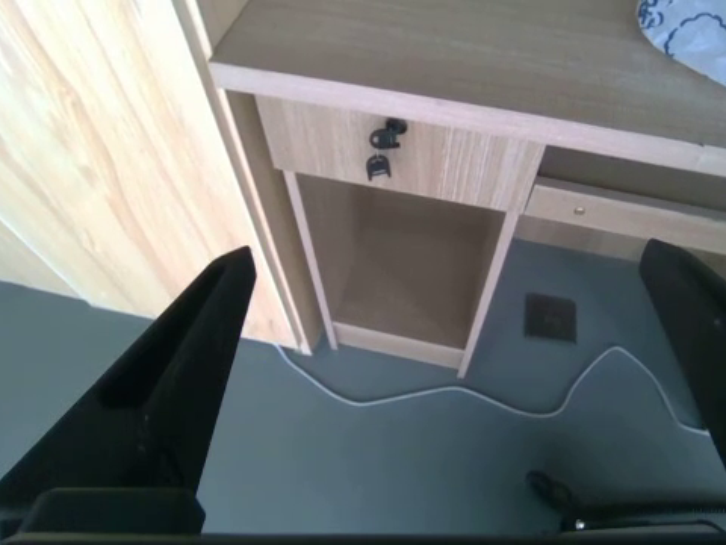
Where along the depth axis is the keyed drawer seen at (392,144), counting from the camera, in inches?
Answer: The keyed drawer seen at (392,144) sits about 19.7 inches away.
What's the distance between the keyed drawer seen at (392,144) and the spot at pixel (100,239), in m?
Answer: Around 0.568 meters, point to point.
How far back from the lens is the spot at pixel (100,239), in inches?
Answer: The depth is 32.9 inches.
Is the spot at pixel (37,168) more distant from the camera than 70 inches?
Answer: No
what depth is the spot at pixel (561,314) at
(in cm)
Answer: 112.6 centimeters.
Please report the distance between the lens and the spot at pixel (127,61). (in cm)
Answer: It's roughly 50.3 centimeters from the lens.
